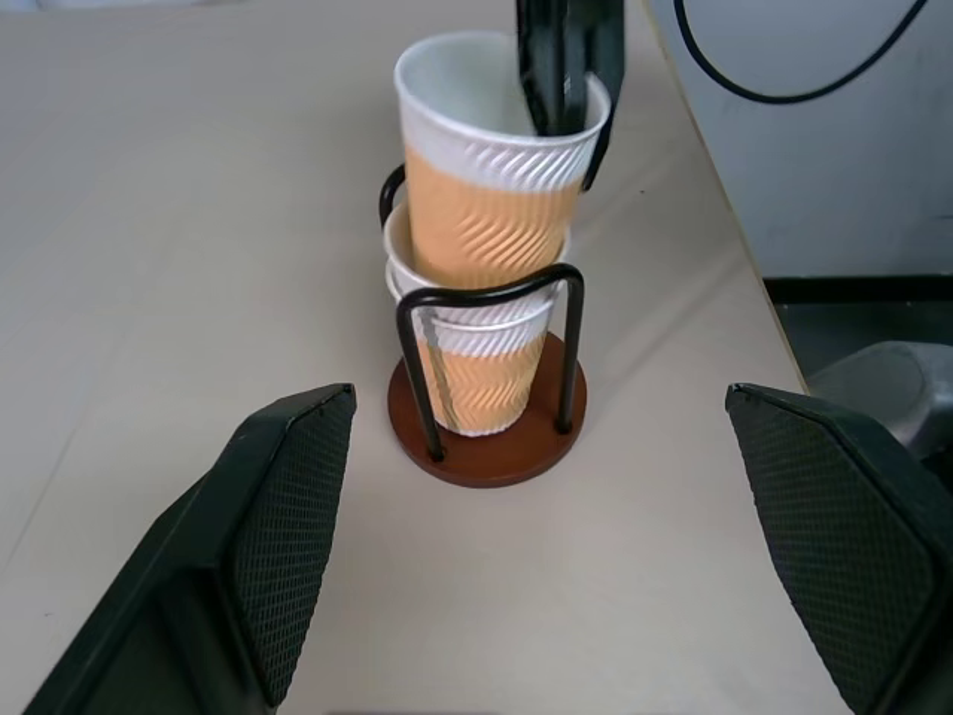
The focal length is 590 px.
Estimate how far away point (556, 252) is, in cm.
21.4
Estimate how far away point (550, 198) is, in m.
0.187
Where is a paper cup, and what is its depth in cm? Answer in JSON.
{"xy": [492, 185], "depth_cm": 17.8}
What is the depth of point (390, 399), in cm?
31.1
